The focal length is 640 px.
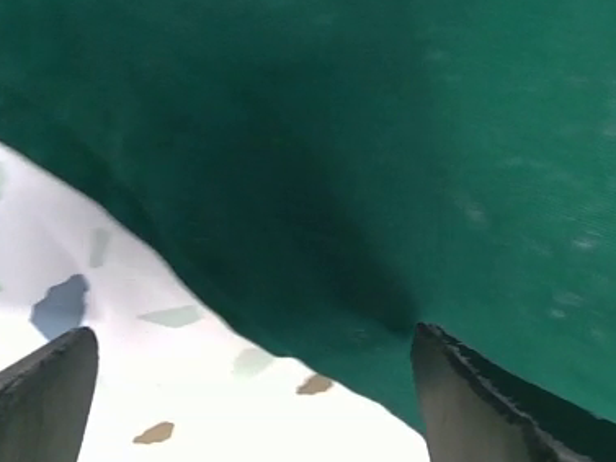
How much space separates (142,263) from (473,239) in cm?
8.4

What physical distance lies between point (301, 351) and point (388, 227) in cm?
4.3

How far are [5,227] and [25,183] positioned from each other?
1.2cm

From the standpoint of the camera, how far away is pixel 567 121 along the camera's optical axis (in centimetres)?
15.4

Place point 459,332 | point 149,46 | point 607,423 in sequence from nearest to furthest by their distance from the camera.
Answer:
1. point 607,423
2. point 149,46
3. point 459,332

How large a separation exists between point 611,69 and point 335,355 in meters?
0.10

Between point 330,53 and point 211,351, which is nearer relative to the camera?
point 330,53

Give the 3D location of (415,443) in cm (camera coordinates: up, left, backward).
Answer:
(-6.7, -3.4, -20.3)

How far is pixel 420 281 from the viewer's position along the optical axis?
169mm

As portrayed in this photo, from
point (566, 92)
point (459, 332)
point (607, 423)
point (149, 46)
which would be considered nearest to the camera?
point (607, 423)

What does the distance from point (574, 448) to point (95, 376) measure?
0.11 m

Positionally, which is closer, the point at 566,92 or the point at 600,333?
the point at 566,92

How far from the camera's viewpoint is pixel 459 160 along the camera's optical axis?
15.3cm

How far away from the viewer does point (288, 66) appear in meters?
0.13

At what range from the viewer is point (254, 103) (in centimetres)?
13.7

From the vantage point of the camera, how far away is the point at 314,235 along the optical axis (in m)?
0.15

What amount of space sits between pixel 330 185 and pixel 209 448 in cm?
9.0

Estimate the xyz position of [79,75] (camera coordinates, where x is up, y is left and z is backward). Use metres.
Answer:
(0.031, 0.046, -0.126)

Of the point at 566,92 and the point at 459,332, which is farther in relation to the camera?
the point at 459,332

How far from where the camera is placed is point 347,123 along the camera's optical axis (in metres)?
0.14

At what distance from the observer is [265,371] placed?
176mm

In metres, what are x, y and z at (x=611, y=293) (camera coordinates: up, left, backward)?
(-0.018, -0.087, -0.185)

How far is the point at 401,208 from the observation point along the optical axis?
0.16m
